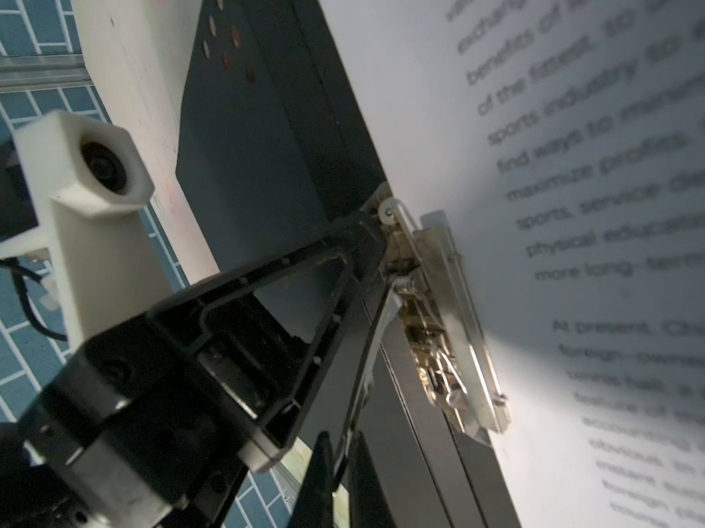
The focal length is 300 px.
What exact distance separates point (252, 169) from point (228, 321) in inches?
3.86

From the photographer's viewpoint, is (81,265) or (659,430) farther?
(81,265)

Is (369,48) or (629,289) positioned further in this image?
(369,48)

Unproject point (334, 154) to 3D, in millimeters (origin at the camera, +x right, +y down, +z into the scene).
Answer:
(-7, -39, 115)

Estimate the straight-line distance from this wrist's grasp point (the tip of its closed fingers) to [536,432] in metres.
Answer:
0.066

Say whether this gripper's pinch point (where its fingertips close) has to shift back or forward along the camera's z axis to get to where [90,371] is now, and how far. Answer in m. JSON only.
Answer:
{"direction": "back", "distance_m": 0.024}

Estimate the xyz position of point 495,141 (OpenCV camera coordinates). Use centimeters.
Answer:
(3.4, -2.7, 7.4)

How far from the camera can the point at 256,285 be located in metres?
0.096

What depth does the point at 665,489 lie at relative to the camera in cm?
7.5

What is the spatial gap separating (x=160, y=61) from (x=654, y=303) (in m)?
0.297

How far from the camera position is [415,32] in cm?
7.8

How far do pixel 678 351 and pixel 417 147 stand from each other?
73mm

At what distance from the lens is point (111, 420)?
0.070 m

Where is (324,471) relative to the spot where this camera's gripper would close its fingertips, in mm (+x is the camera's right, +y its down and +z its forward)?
(-1, -4, -18)

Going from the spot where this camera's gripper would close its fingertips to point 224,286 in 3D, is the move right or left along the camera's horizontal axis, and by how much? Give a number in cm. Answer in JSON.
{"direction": "left", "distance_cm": 3.6}

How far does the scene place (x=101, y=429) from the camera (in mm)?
69

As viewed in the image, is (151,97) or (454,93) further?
(151,97)

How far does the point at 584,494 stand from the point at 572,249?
0.076 m

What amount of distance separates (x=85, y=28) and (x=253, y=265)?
478 mm

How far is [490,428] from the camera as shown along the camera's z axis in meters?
0.110

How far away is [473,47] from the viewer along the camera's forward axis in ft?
0.232

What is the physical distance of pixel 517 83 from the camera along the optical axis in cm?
6.8

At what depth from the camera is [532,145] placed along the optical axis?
7.0 centimetres

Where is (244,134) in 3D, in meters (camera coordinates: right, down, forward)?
(-0.059, -0.065, 0.160)

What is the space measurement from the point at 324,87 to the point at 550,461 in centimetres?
13.9

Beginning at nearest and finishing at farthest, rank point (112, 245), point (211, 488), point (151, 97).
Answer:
point (211, 488), point (112, 245), point (151, 97)

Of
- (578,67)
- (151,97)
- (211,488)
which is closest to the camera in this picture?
(578,67)
